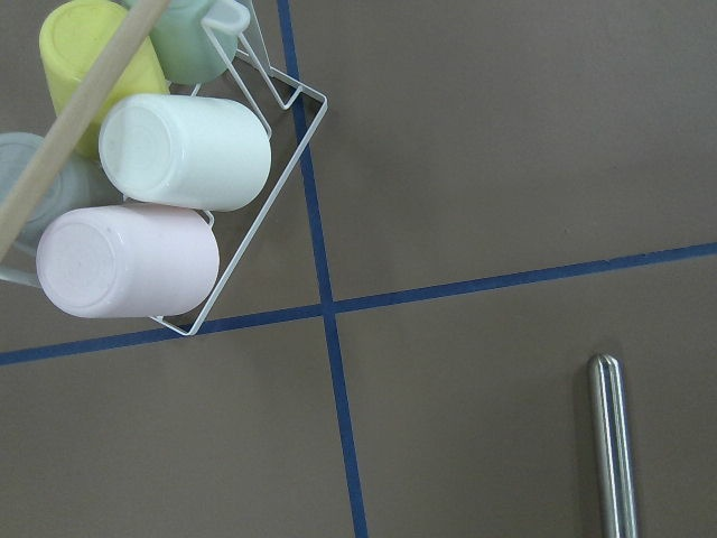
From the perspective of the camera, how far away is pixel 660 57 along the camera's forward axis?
453 millimetres

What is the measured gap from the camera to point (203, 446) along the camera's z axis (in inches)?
16.17

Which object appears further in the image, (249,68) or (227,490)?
(249,68)

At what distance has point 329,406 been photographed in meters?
0.41

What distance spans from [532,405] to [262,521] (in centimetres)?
23.1

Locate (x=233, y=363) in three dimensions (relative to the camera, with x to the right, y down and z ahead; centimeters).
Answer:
(-10.1, 7.4, 41.9)

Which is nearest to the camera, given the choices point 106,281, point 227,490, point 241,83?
point 106,281

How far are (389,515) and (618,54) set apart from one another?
43.3 centimetres

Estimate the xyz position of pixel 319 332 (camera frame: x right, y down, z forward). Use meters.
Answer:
(-0.032, 0.049, 0.422)

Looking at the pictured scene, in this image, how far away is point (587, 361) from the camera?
42.1 centimetres

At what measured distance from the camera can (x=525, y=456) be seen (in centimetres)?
41.1

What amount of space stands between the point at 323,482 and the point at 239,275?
17.8 centimetres

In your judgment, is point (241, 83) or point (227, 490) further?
point (227, 490)

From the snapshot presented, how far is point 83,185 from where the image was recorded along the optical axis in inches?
11.56

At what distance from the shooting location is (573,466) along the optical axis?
0.41m

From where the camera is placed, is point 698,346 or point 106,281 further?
point 698,346

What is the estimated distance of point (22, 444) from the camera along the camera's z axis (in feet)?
1.34

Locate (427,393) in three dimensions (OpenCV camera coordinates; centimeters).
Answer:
(5.5, 9.7, 41.7)

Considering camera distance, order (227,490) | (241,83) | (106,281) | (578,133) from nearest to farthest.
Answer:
(106,281), (241,83), (227,490), (578,133)

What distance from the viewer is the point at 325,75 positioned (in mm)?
450

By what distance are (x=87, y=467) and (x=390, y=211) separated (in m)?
0.32

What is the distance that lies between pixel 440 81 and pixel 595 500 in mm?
364

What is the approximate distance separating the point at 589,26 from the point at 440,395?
0.34 metres
